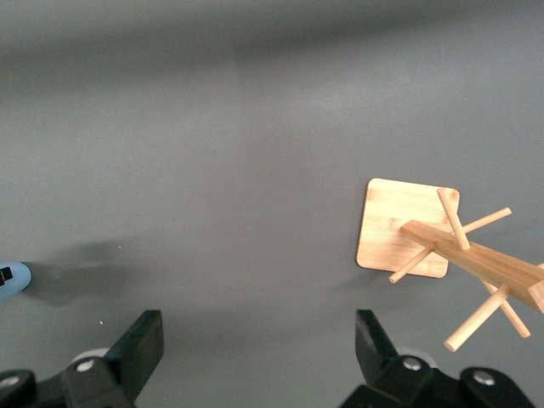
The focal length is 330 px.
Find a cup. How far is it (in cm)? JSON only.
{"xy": [13, 280], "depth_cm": 58.4}
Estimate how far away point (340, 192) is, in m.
0.591
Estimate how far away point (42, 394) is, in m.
0.100
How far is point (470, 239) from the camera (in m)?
0.583
